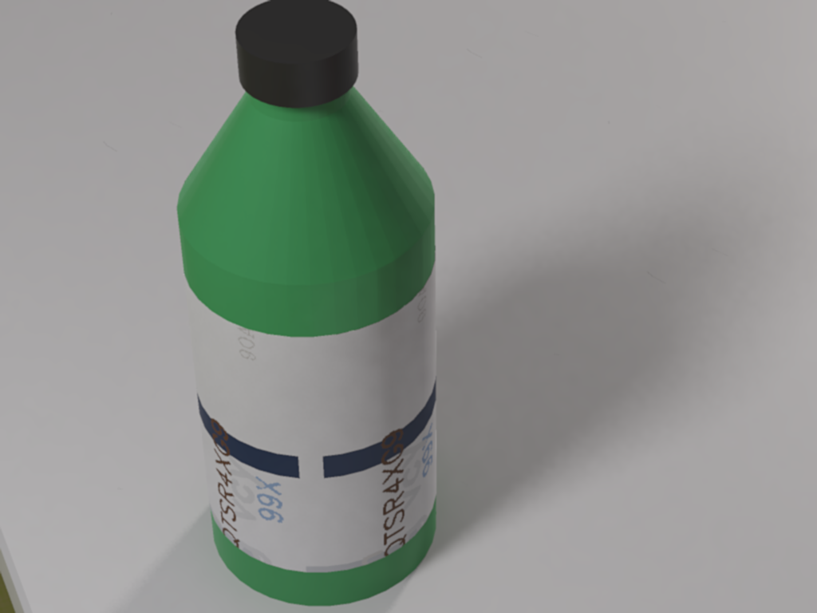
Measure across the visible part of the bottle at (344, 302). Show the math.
Physical span ≈ 6.6 cm
Endpoints: (187, 304), (435, 301)
Span in pixels = √((435 − 187)² + (304 − 301)²) = 248 px
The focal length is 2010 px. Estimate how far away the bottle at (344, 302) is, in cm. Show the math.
Depth = focal length × physical span / span in pixels = 2010 × 6.6 / 248 = 53.5 cm
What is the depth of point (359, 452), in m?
0.546
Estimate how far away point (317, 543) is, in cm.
56.7
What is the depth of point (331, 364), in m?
0.522
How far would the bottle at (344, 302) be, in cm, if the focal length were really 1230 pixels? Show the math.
Depth = focal length × physical span / span in pixels = 1230 × 6.6 / 248 = 32.7 cm
